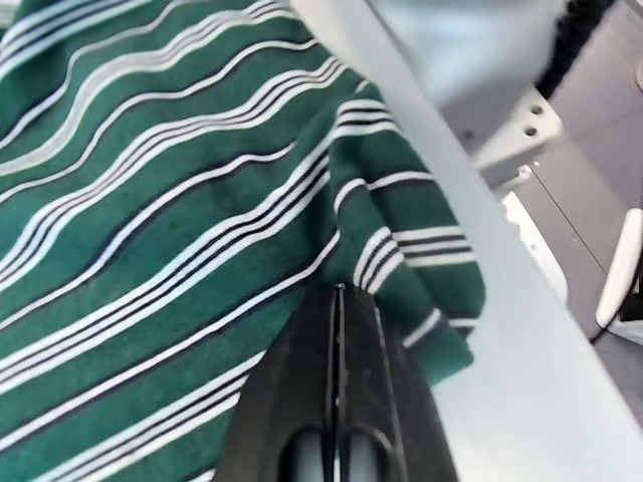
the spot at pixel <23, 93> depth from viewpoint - 13cm
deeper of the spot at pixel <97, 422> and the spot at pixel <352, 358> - the spot at pixel <97, 422>
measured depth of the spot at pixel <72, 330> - 11cm
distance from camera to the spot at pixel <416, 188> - 10cm
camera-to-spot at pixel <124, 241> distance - 11cm
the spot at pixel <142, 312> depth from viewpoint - 10cm
